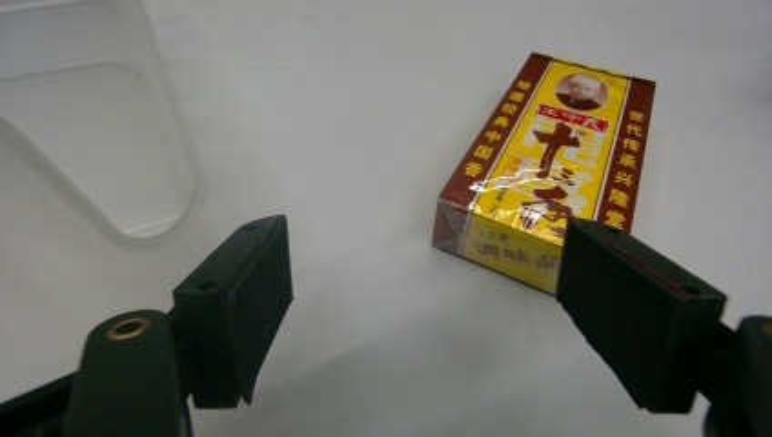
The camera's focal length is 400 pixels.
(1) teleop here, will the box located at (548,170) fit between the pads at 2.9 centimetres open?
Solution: nope
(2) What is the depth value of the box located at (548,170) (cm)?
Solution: 14.0 centimetres
